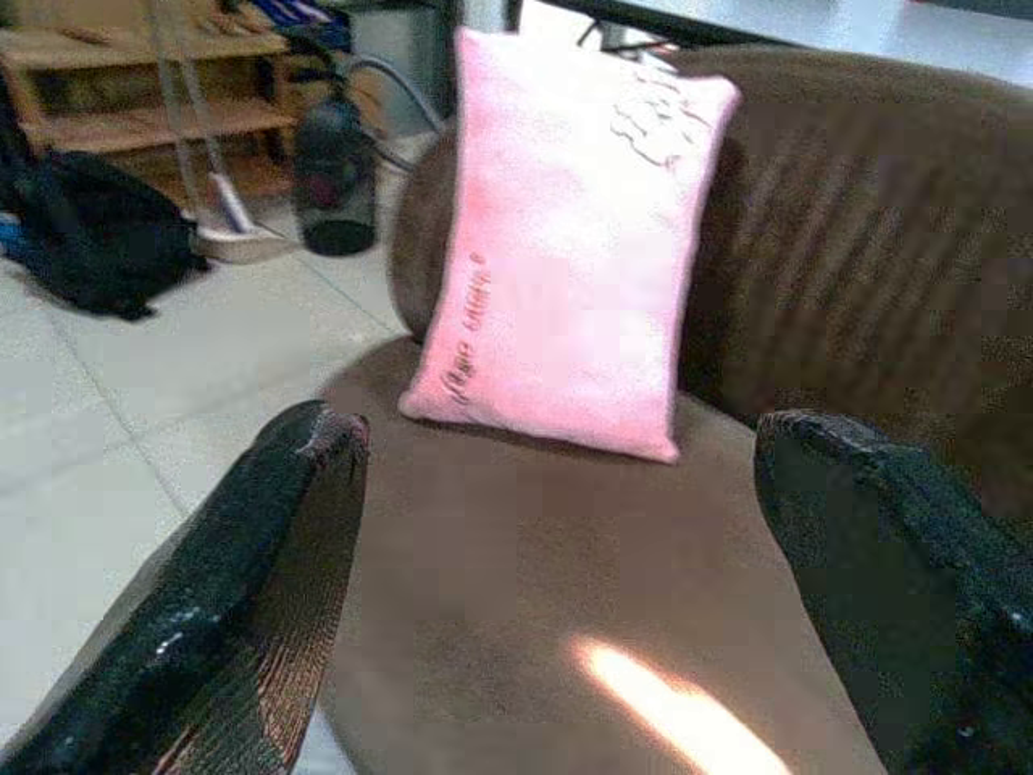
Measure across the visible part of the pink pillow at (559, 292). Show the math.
Real span ≈ 36.2 cm
Edges: (535, 437), (600, 53)
Span in the image = √((600 − 535)² + (437 − 53)²) = 389 px
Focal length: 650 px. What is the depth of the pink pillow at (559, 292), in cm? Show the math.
Depth = focal length × real span / span in the image = 650 × 36.2 / 389 = 60.5 cm
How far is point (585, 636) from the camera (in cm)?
47.8
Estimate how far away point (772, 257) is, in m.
0.659
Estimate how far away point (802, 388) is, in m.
0.651
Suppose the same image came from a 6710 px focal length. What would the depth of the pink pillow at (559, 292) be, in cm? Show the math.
Depth = focal length × real span / span in the image = 6710 × 36.2 / 389 = 624.4 cm
